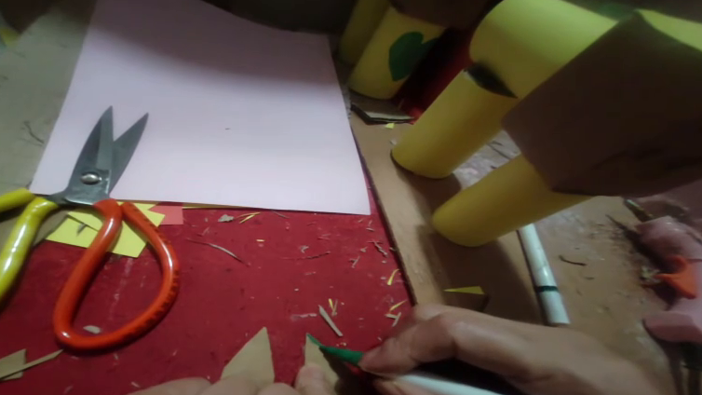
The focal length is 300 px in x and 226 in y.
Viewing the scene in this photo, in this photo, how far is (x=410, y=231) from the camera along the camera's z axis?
0.21 meters

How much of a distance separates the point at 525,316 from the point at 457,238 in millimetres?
71

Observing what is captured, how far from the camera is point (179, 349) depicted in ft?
0.35

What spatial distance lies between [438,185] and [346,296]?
0.488ft

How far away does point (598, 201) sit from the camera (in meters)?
0.33

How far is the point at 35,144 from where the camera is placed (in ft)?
0.48

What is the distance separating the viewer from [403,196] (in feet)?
0.78

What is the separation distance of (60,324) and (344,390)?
0.13 m

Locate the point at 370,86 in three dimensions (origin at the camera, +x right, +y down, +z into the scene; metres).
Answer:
(0.014, -0.137, 0.332)

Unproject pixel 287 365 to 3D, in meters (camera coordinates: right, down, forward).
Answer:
(-0.027, 0.106, 0.121)

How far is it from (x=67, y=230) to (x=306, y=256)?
13.4 cm

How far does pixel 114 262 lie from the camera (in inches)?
4.92

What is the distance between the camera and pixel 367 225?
0.694 ft

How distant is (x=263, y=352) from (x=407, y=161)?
0.21m

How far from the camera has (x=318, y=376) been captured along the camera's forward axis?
0.11m

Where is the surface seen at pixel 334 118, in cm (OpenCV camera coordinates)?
(-1.7, -8.6, 27.8)

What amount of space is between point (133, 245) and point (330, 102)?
23.1 cm

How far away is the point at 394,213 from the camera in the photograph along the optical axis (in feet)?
0.72
